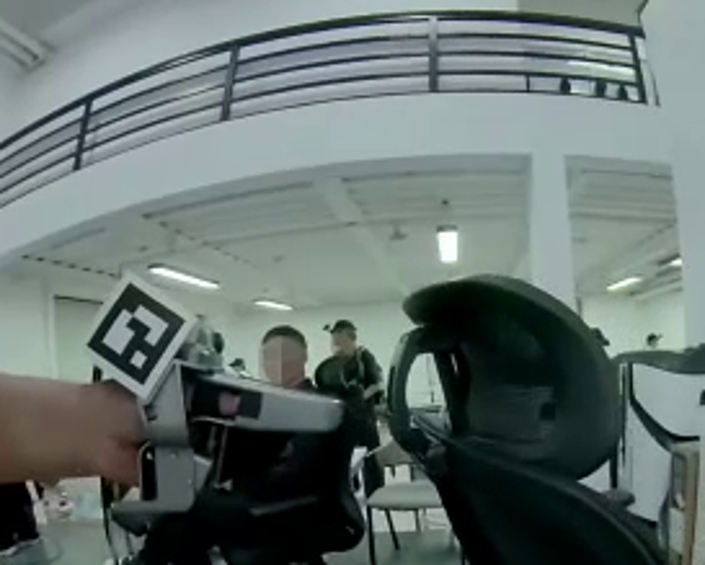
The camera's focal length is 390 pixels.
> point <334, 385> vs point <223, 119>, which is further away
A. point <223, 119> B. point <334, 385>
A.
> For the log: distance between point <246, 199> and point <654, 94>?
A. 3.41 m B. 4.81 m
A.
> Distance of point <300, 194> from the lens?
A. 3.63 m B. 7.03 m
A.
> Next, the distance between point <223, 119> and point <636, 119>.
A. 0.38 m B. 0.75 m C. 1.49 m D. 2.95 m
D.
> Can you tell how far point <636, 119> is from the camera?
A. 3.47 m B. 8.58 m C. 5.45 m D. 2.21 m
D.
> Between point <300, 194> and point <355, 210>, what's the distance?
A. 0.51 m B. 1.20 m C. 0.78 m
A.
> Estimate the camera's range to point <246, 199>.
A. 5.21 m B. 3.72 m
B.
